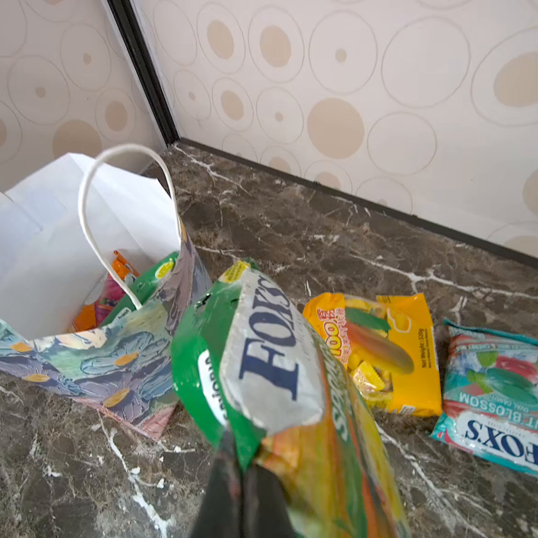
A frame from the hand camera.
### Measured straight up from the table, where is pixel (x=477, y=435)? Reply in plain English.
It's 1.1in up.

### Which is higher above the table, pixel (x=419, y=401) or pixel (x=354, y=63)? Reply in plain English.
It's pixel (x=354, y=63).

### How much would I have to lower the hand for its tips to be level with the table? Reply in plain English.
The tips are 13.1in up.

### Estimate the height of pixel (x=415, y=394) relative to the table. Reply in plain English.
Its height is 2.6in.

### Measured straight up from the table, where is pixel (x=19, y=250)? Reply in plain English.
Its height is 8.8in.

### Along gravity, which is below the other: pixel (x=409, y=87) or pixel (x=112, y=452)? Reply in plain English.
It's pixel (x=112, y=452).

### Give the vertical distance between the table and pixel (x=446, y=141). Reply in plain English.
Its height is 4.7in.

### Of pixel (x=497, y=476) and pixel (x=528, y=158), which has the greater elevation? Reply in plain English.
It's pixel (x=528, y=158).

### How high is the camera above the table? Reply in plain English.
The camera is at 17.2in.

